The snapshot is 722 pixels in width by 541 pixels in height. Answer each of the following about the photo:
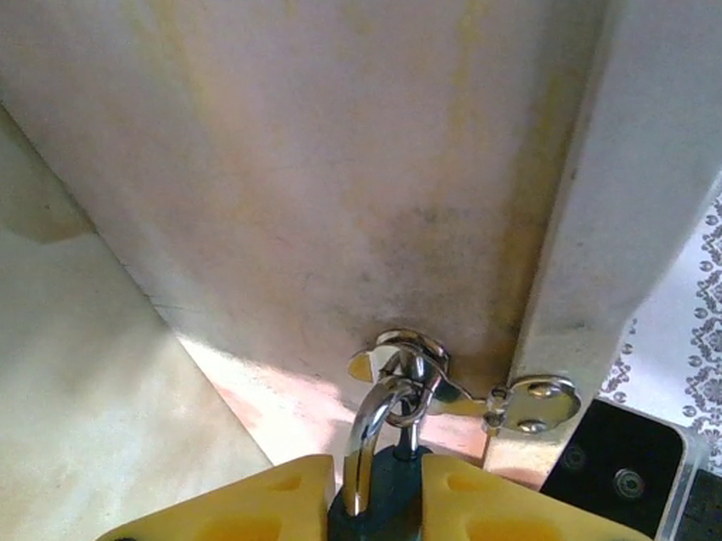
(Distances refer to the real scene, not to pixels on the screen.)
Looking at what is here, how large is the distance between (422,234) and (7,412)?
0.067 meters

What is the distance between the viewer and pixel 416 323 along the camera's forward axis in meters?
0.086

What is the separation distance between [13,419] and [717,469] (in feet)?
2.446

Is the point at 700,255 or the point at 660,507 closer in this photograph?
the point at 660,507

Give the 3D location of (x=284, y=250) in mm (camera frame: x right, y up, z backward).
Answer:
(-11, 3, -82)

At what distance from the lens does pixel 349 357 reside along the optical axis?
0.103 metres

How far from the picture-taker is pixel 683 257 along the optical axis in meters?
0.685

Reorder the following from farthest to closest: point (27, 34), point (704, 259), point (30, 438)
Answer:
point (704, 259), point (30, 438), point (27, 34)

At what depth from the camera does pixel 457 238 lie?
6.7cm

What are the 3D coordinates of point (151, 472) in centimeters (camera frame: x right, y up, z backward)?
(-4.7, -4.5, -12.3)

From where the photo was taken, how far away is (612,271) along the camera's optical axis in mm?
61

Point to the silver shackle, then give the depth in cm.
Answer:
[367, 431], 8.1 cm

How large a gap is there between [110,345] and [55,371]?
13 mm

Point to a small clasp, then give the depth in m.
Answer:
(540,400), 0.085 m

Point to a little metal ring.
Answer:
(413,358)

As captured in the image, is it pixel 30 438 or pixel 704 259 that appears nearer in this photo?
pixel 30 438

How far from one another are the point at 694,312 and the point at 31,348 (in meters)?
0.743

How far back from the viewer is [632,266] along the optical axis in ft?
0.197

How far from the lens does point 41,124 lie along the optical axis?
75 mm

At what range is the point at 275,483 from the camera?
0.260 feet
